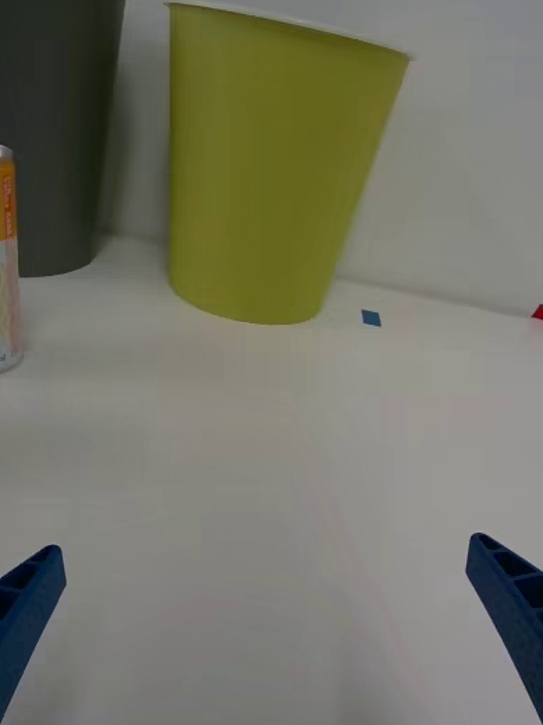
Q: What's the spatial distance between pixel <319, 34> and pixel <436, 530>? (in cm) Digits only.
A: 33.1
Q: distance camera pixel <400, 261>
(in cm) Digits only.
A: 65.2
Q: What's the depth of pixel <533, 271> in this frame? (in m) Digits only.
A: 0.650
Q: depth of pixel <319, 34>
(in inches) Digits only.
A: 15.0
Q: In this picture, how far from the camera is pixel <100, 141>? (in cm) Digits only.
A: 50.3
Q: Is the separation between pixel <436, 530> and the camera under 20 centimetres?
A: No
